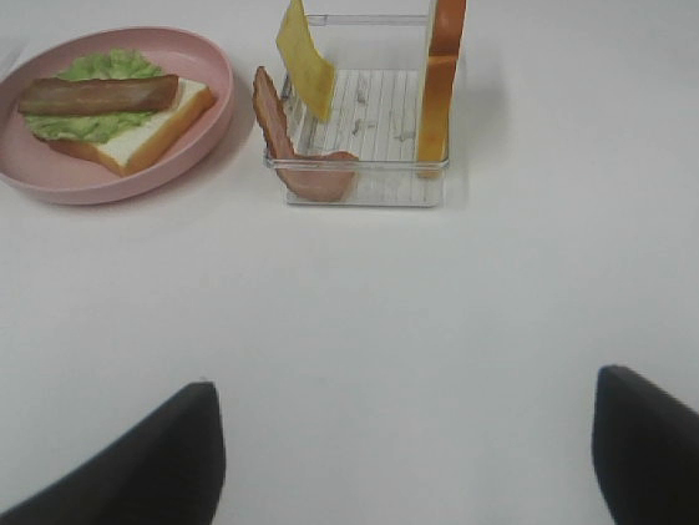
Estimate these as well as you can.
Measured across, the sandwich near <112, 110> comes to 0.121 m.
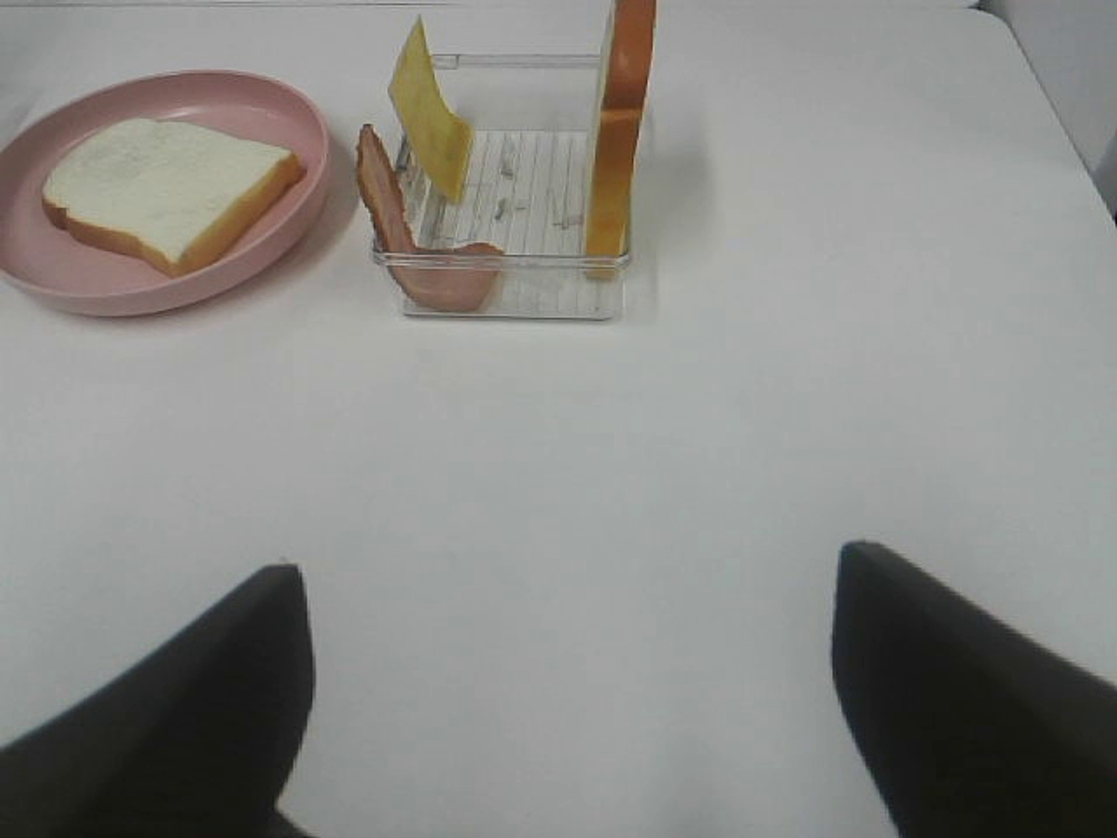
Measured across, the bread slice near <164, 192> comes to 0.128 m.
